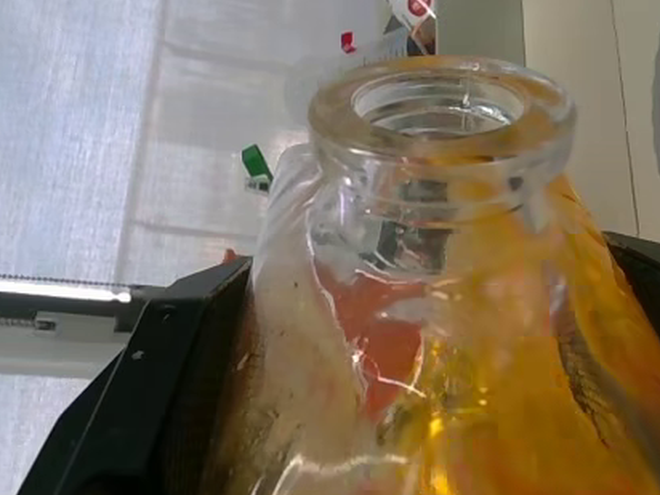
(1) Give the depth of pixel column 44, row 74 relative to the camera. Give it in centimeters. Use a full sentence.
Solution: Pixel column 44, row 74 sits 77.1 centimeters from the camera.
(2) Find the depth of pixel column 55, row 196. Give it in centimeters. Use a full sentence.
Solution: The distance between the camera and pixel column 55, row 196 comes out to 73.4 centimeters.
(3) How far off is pixel column 106, row 132 from whoever took this picture, in centimeters? Use a full sentence.
Solution: From the lens, pixel column 106, row 132 is about 76.4 centimeters away.
